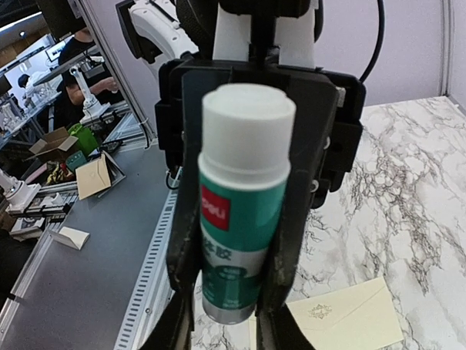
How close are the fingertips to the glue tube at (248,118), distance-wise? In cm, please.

around 8 cm

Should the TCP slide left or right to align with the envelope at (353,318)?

right

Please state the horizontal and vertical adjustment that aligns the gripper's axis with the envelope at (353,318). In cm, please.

20 cm to the right and 24 cm down

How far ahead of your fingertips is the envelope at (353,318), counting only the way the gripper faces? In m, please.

around 0.11 m

